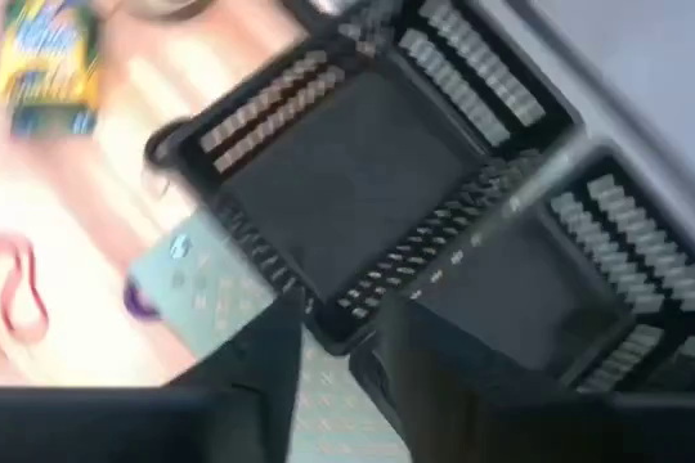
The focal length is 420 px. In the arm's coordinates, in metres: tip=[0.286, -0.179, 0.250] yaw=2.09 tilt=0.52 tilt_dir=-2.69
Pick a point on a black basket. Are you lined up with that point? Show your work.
Black basket: at (361, 149)
Where the gripper would land: (328, 304)
Offset right in the picture ≈ 0.021 m
Offset up in the picture ≈ 0.083 m
Picture right, in the arm's axes = (cos(yaw), sin(yaw)) = (cos(2.09), sin(2.09)) = (-0.496, 0.868)
Picture up, in the arm's axes = (-sin(yaw), cos(yaw)) = (-0.868, -0.496)
Move = offset right · picture right + offset up · picture up = 0.021 · (-0.496, 0.868) + 0.083 · (-0.868, -0.496) = (-0.082, -0.023) m
New position = tip + move = (0.286, -0.179) + (-0.082, -0.023) = (0.204, -0.202) m
Length of the move = √((-0.082)² + (-0.023)²) = 0.085 m
Lined up (within 0.02 m)? 0.085 ≥ 0.02, so no
